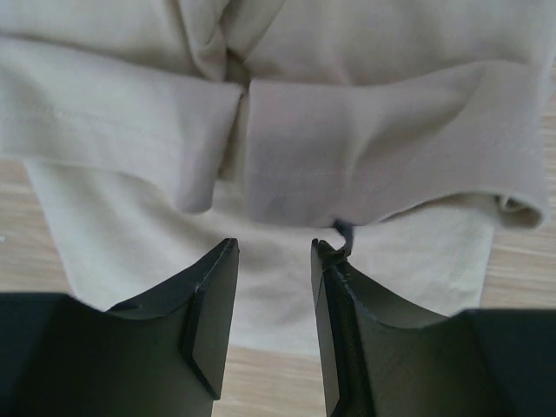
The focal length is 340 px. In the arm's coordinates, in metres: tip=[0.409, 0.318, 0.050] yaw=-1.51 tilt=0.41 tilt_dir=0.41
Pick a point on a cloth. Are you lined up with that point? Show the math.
Cloth: at (172, 126)
Spot straight below the gripper: (280, 224)
Gap right in the picture ≈ -0.042 m
Gap up in the picture ≈ 0.052 m
Picture right, in the arm's axes = (cos(yaw), sin(yaw)) = (cos(-1.51), sin(-1.51)) = (0.061, -0.998)
Picture up, in the arm's axes = (-sin(yaw), cos(yaw)) = (0.998, 0.061)
Move = gap right · picture right + gap up · picture up = -0.042 · (0.061, -0.998) + 0.052 · (0.998, 0.061) = (0.049, 0.045) m
Goal = tip + move = (0.409, 0.318) + (0.049, 0.045) = (0.458, 0.363) m
Length of the move = √(0.049² + 0.045²) = 0.067 m
Lined up (within 0.02 m)? 0.067 ≥ 0.02, so no
